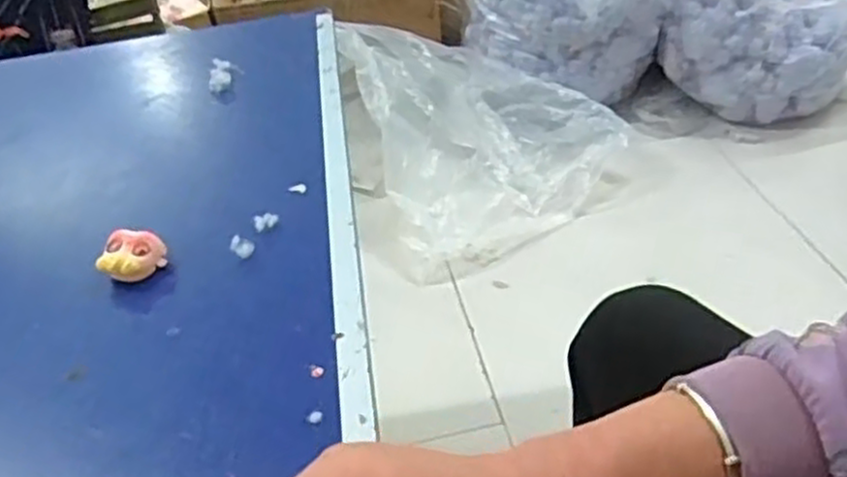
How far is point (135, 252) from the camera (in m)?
0.55
